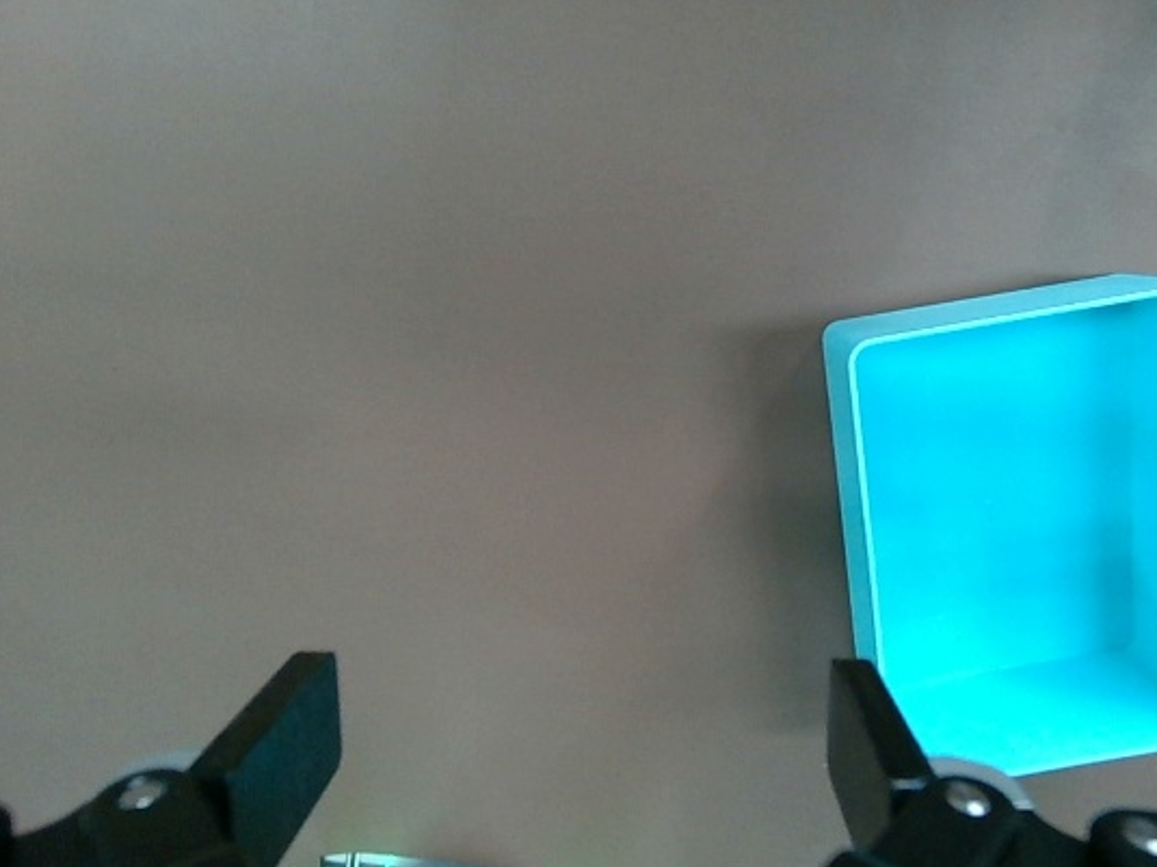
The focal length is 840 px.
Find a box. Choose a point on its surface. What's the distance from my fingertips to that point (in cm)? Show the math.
Where the fingertips would meet: at (592, 675), depth ≈ 16.4 cm
Box: at (1043, 509), depth ≈ 62.7 cm
Forward = object depth - fingertip depth = 62.7 - 16.4 = 46.3 cm
Right of the fingertips ≈ 30.9 cm
Down from the fingertips ≈ 4.4 cm
Straight-line distance = √(forward² + right² + down²) = √(46.3² + 30.9² + 4.4²) = 55.8 cm
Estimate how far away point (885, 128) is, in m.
0.553
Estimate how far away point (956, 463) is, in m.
0.614
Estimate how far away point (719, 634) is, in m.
0.639
